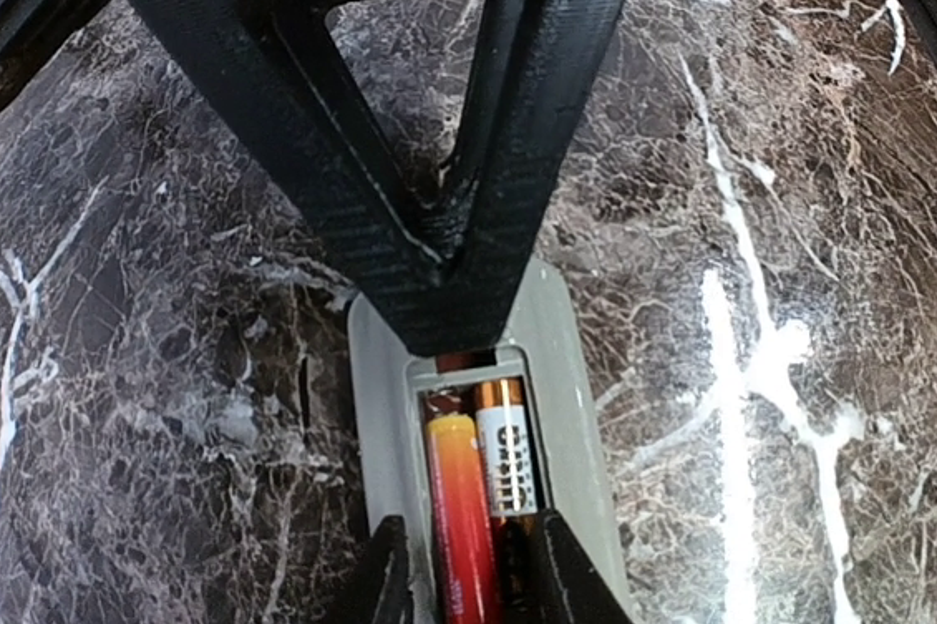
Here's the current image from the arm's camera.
Operator: How far are the gripper fingertips from the small red cylindrical battery at 460,493?
Robot: 0.3 inches
